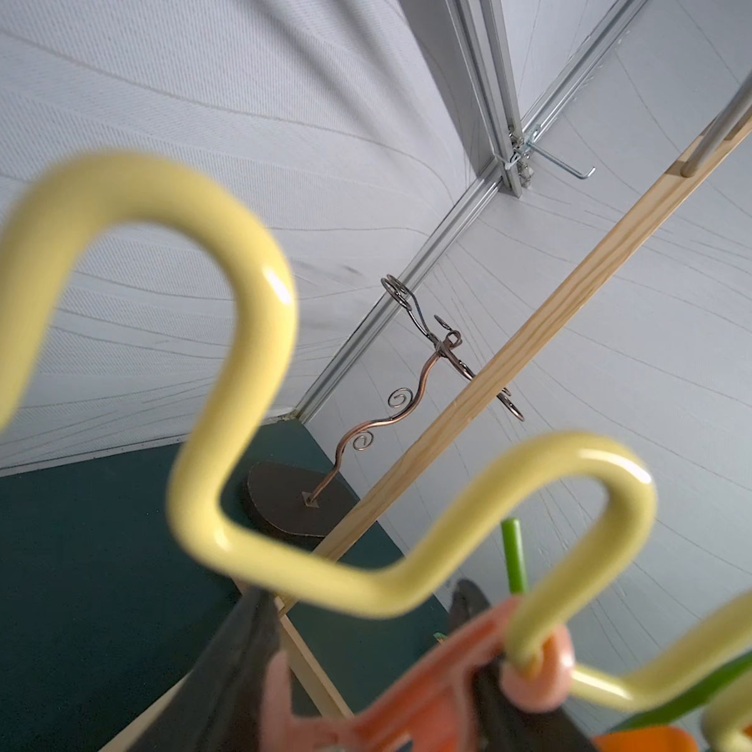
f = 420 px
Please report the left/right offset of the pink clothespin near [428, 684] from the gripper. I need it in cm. 1.2 cm to the right
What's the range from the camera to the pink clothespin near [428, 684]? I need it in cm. approx. 8.2 cm
